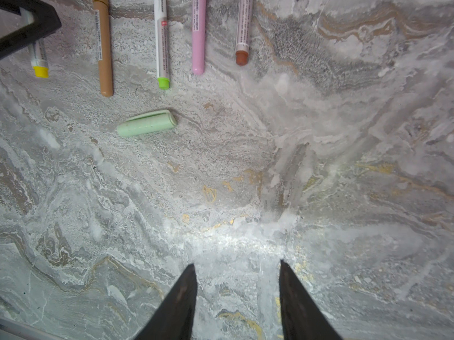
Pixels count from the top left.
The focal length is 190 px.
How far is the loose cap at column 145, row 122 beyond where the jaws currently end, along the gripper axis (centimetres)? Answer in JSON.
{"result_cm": 11.3}
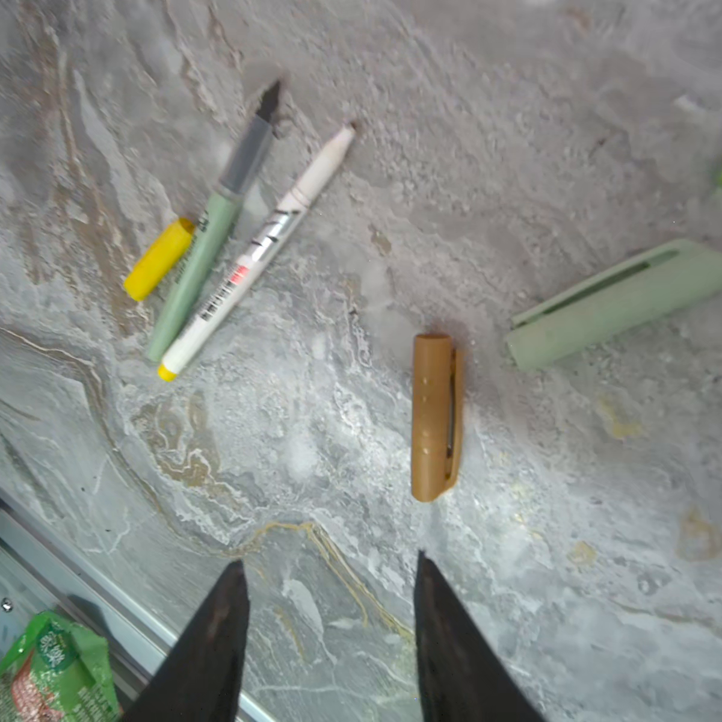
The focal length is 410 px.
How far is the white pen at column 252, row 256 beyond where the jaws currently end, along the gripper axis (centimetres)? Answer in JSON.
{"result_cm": 9.7}
